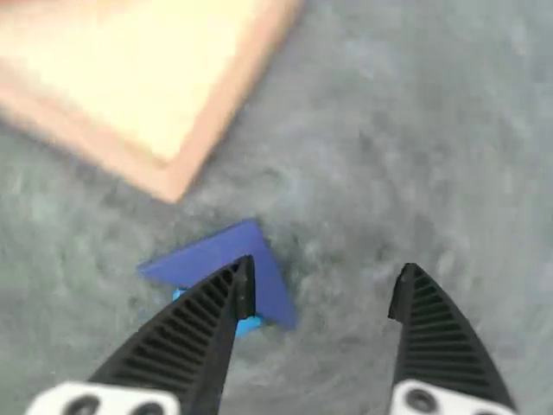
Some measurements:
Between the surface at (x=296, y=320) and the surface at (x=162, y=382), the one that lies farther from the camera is the surface at (x=296, y=320).
